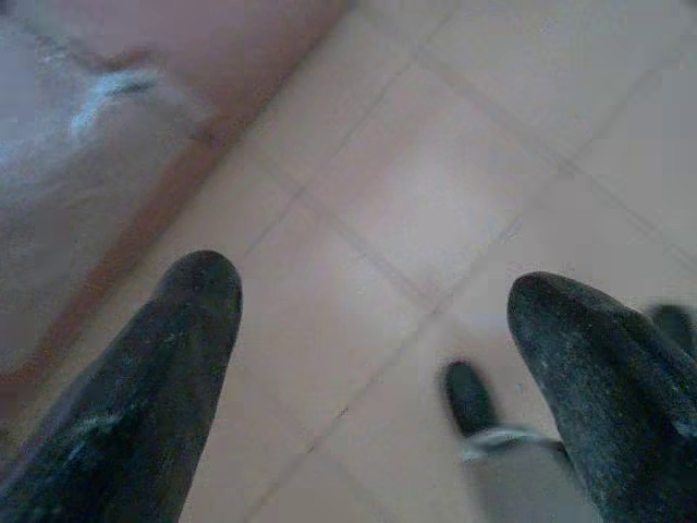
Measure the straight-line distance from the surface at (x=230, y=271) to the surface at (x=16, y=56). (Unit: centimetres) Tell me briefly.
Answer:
Around 44.3 cm.
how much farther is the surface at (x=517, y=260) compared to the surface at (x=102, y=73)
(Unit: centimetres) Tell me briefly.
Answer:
Estimated 21.1 cm.
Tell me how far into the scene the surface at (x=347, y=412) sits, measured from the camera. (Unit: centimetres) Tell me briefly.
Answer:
Approximately 70.9 cm.
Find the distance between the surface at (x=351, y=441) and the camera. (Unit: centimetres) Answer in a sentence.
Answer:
Its depth is about 70.5 cm.
